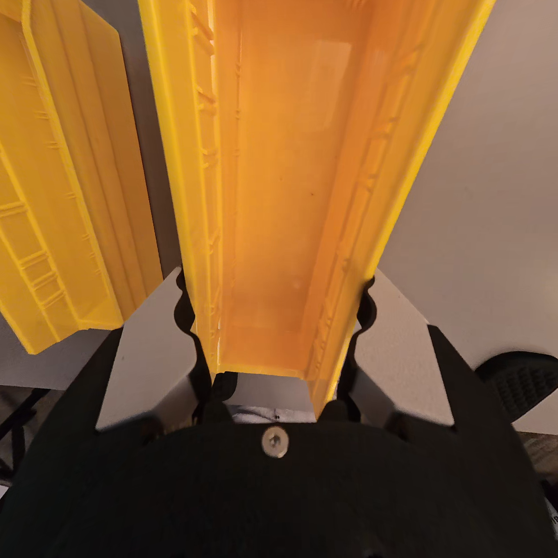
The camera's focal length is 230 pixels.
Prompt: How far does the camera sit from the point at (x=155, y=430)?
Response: 2.4 inches.

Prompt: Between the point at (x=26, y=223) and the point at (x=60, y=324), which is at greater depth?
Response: The point at (x=60, y=324).

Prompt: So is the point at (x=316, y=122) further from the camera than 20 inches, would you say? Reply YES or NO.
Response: NO.

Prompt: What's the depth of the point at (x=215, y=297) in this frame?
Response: 7.1 inches.

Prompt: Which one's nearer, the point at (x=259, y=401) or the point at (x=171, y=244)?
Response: The point at (x=171, y=244).

